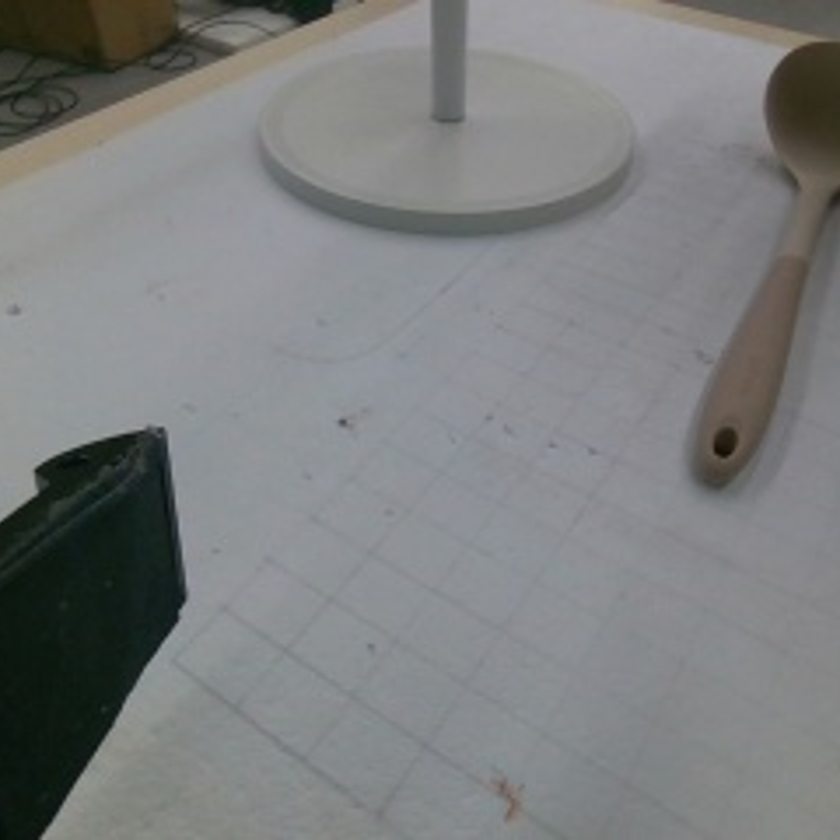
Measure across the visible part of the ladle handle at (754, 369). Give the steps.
Real size ≈ 2.3 cm
Edge pixels: (722, 359), (782, 379)
Apparent size = √((782 - 722)² + (379 - 359)²) = 63 px
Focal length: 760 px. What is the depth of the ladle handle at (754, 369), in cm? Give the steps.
Depth = focal length · real size / apparent size = 760 · 2.3 / 63 = 27.7 cm
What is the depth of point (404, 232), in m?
0.371
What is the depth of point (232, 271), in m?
0.339
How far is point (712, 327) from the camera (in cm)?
32.5
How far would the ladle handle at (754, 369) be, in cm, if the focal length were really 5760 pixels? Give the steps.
Depth = focal length · real size / apparent size = 5760 · 2.3 / 63 = 210.3 cm
